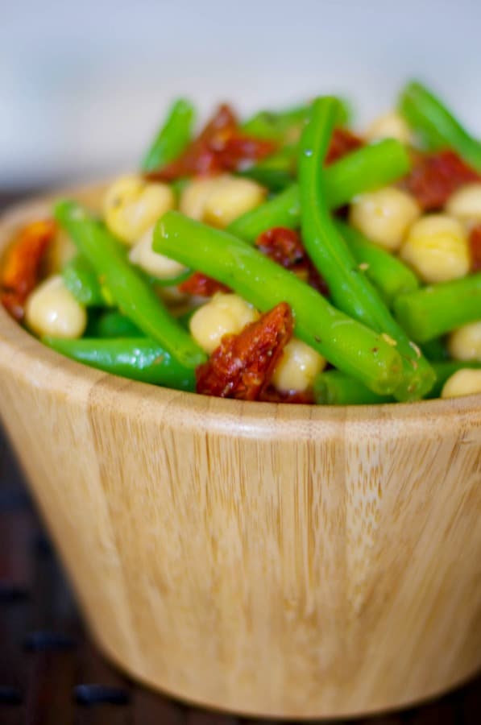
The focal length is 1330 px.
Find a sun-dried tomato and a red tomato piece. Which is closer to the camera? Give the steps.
Sun-dried tomato: at (215, 150), depth ≈ 30.3 cm
Red tomato piece: at (247, 358), depth ≈ 24.9 cm
Comparison: 24.9 < 30.3
Answer: red tomato piece
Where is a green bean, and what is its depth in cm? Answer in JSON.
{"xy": [342, 259], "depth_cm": 25.8}
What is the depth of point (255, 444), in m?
0.233
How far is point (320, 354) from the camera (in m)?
0.254
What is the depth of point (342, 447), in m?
0.231
